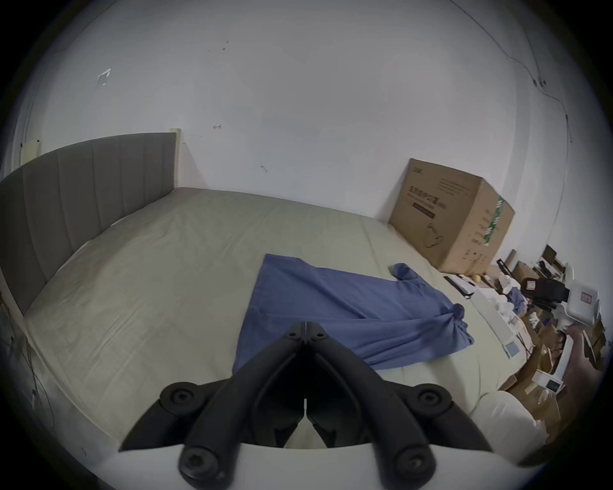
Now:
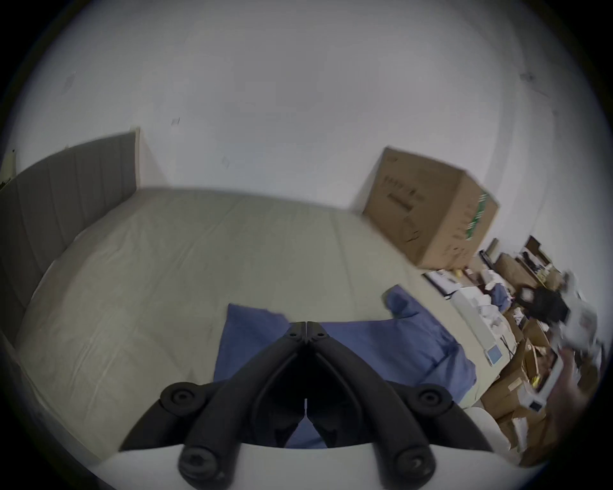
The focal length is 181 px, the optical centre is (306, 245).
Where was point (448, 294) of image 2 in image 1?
[468, 294]
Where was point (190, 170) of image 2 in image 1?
[229, 174]
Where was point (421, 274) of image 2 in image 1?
[443, 276]
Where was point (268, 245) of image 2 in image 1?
[308, 241]
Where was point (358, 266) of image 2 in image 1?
[387, 264]
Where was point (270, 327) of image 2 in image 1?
[317, 304]
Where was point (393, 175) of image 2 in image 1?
[417, 185]
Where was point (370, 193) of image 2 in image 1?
[396, 202]
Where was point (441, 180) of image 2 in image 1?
[460, 188]
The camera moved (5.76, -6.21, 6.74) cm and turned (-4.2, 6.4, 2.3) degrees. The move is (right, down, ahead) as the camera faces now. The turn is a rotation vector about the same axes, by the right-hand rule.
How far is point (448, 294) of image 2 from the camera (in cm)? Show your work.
Match in image 1: (468, 294)
Lens distortion: too large to triangulate
Depth: about 59.7 cm
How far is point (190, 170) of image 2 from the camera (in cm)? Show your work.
Match in image 1: (229, 174)
Lens distortion: too large to triangulate
Depth: about 83.8 cm
